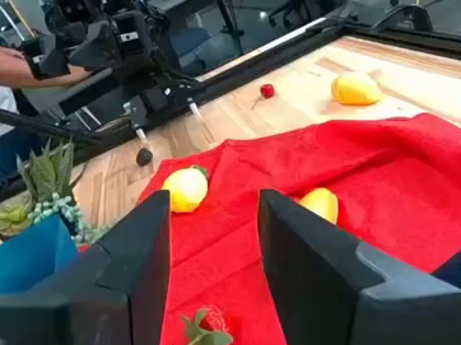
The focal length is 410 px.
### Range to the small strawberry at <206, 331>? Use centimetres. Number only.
28.1

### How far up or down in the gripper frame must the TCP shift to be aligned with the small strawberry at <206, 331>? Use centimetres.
16.9 down

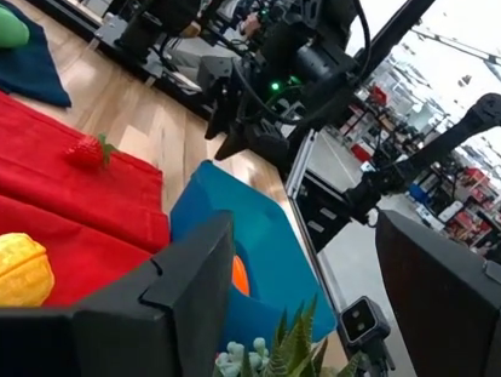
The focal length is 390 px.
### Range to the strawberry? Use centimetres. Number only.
38.6

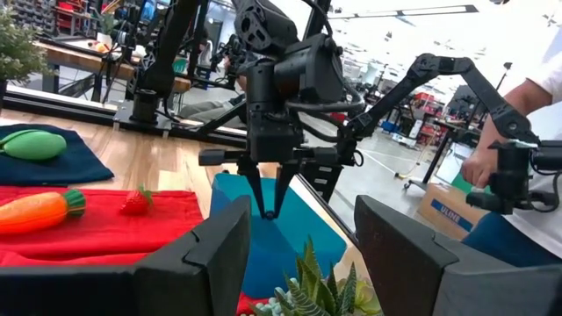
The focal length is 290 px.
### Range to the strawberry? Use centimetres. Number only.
38.9

